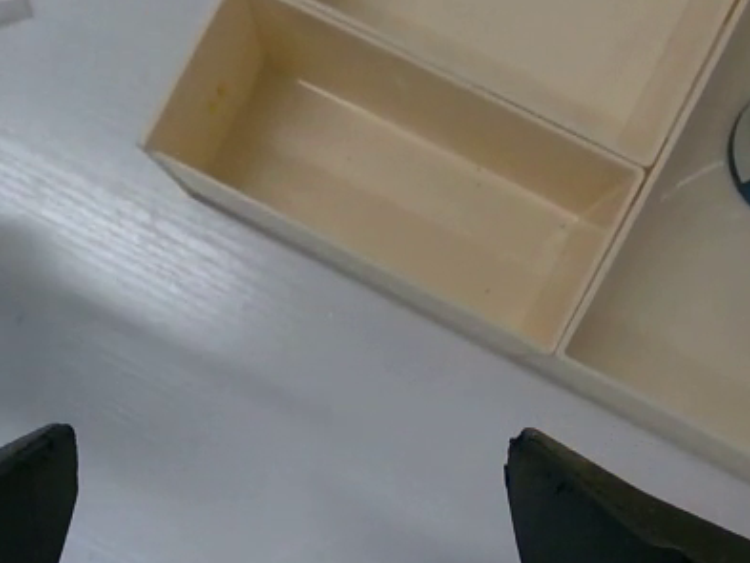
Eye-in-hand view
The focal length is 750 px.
**For the next grasp on the light tan wooden tray at (357, 256), shift left or shift right?**
right

**How much further along its pointing direction must the tool tip go to reach the level of the light tan wooden tray at (357, 256)? In cm, please. Number only.**
11.4

